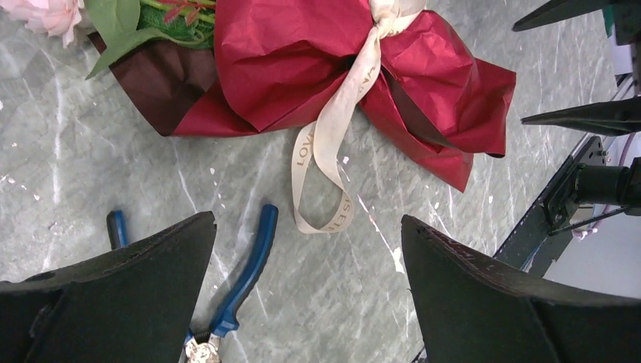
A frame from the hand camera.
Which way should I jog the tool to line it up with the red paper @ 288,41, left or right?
left
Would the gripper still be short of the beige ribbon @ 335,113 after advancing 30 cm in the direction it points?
no
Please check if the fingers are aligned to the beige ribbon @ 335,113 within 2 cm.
no
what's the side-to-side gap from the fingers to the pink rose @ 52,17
13.6 cm to the left
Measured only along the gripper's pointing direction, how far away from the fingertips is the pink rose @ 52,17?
roughly 9.3 cm
